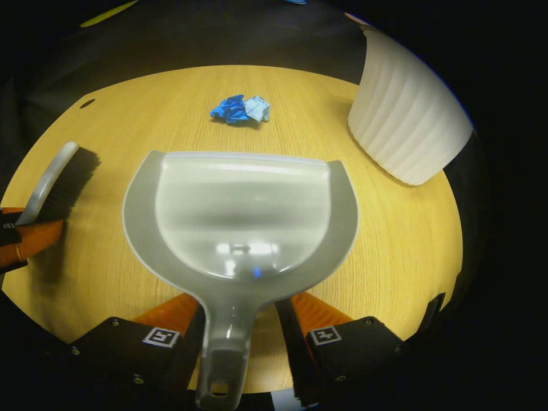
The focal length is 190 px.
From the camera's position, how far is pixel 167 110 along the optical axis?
0.238 m

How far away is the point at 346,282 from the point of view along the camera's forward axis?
0.172 m

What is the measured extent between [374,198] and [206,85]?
1.221 feet

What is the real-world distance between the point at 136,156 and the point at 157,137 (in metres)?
0.043

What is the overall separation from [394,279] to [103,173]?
40.9 cm

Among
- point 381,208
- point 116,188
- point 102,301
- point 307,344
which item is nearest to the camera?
point 307,344

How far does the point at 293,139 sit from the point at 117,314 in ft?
1.055

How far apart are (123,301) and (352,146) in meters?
0.379

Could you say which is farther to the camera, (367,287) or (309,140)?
(309,140)

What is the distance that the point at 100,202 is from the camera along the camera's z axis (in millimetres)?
152

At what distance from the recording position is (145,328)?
0.173 feet

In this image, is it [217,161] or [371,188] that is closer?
[217,161]

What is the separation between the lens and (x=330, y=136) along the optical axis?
271 millimetres

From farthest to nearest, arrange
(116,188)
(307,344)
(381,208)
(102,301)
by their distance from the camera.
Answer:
(381,208), (116,188), (102,301), (307,344)

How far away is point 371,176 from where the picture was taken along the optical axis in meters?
0.250

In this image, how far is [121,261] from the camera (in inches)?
5.17

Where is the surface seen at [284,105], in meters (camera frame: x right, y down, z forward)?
(0.026, -0.200, 0.290)

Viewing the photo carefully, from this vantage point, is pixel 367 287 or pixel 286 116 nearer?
pixel 367 287

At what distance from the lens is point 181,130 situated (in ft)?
0.721

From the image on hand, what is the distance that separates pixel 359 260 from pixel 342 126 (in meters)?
0.254

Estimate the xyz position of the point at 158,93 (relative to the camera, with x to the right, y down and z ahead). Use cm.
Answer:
(-21.5, -26.8, 26.2)

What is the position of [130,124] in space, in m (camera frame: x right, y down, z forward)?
(-0.226, -0.164, 0.216)

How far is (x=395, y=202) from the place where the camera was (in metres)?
0.242
